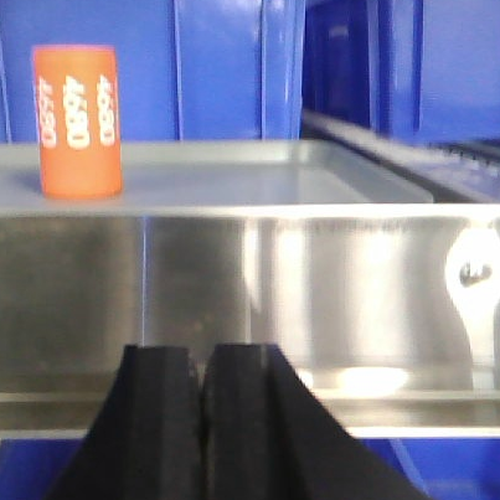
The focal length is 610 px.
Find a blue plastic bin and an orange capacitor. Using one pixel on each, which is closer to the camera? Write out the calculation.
Blue plastic bin: at (201, 19), depth ≈ 47.4 cm
Orange capacitor: at (75, 75), depth ≈ 32.6 cm
Depths: 32.6 < 47.4
Closer to the camera: orange capacitor
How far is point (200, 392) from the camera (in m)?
0.103
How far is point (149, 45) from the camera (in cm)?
48.0
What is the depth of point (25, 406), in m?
0.237
